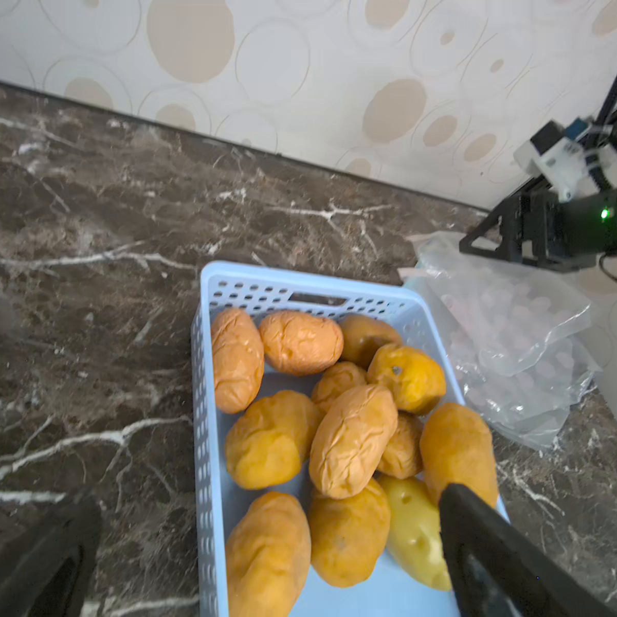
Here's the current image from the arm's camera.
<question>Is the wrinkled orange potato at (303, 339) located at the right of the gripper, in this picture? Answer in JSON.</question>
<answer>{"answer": true}</answer>
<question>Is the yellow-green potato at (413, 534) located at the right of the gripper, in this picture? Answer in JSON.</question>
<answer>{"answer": true}</answer>
